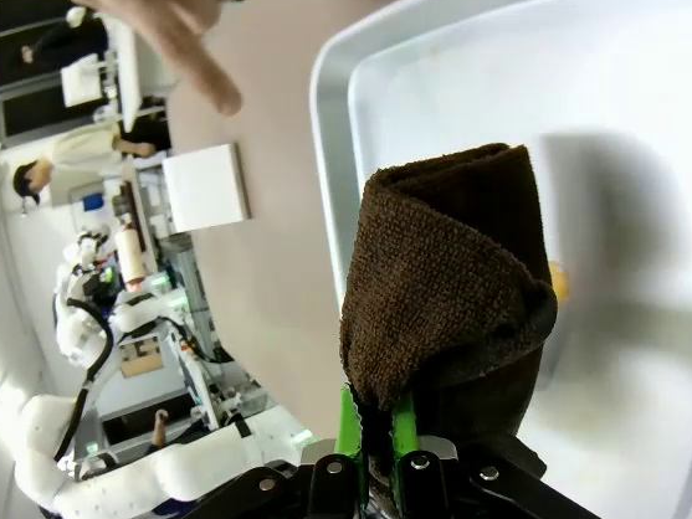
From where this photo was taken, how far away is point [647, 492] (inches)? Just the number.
7.0

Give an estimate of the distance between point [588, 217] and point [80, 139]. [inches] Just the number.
95.9

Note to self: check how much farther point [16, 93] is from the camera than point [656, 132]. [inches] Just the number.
158.5

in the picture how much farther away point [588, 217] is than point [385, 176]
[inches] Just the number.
2.4

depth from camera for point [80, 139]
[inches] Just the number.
79.2

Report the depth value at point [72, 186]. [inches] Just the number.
191.9

